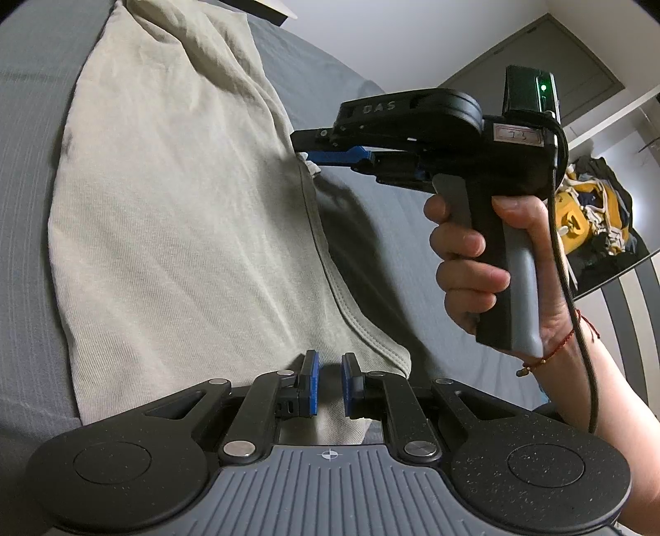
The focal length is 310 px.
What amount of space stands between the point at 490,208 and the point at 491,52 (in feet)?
9.135

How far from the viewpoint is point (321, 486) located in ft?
0.160

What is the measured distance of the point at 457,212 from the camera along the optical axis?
190mm

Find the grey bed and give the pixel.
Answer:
(371, 230)

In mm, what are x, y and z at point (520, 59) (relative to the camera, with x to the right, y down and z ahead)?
(1568, -1829, 1628)

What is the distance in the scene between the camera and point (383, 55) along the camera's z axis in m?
1.731

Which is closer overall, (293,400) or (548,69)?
(293,400)

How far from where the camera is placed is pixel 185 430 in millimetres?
62

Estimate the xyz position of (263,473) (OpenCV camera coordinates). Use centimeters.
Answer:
(-1.3, 3.7, 5.1)

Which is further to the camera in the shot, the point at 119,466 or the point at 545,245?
the point at 545,245

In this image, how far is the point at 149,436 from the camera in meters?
0.056

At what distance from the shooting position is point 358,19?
136.6 cm

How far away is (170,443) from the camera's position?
5.6 cm

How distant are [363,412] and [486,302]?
0.121m

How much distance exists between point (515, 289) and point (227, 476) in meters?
0.186

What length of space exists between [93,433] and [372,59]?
237.8 centimetres

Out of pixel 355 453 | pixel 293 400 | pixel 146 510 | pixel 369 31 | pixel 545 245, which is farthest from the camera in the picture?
pixel 369 31

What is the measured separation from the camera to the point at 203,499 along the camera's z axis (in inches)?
1.66

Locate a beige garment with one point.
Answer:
[185,205]
